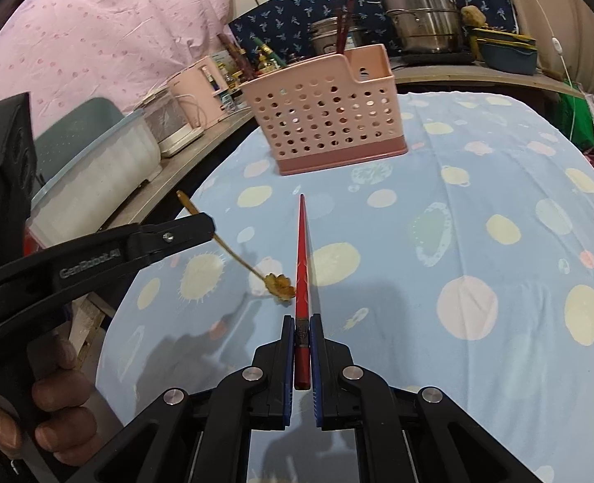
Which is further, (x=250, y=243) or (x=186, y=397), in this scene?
(x=250, y=243)

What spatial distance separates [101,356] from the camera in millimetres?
247

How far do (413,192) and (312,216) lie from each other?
10.9cm

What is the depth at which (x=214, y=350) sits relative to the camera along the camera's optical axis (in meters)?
0.19

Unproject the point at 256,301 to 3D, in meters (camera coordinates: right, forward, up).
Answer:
(-0.035, 0.215, -0.052)

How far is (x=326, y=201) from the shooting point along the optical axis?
281 millimetres

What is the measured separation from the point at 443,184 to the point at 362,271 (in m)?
0.14

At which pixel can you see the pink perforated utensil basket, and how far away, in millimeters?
(326, 119), 289 millimeters

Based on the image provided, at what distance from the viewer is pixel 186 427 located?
0.177ft

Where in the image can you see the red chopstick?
[301, 252]

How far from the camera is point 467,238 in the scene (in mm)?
177

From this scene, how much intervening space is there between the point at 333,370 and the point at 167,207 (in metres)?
0.52

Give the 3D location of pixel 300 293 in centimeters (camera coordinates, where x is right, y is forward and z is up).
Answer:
(0.2, 13.8, -2.8)

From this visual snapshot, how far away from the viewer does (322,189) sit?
0.988ft

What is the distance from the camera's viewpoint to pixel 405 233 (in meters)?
0.21

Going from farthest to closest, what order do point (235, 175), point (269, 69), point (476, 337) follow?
point (269, 69)
point (235, 175)
point (476, 337)

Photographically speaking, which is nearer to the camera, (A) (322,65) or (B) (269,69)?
(A) (322,65)

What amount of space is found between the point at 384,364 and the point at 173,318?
20.9cm

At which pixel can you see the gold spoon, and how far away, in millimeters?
(235,254), 271 millimeters

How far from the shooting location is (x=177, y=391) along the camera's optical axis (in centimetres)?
6.2
